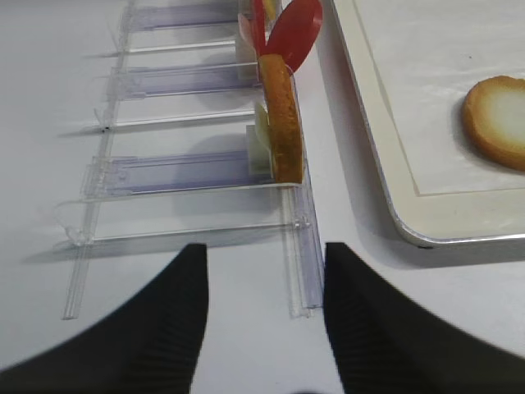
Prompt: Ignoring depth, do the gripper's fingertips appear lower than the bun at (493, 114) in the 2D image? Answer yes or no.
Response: Yes.

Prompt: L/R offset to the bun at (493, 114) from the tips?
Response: Around 19.6 cm right.

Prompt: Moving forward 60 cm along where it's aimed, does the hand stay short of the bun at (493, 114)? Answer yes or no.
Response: No.

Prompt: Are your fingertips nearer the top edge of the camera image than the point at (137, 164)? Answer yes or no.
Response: No.

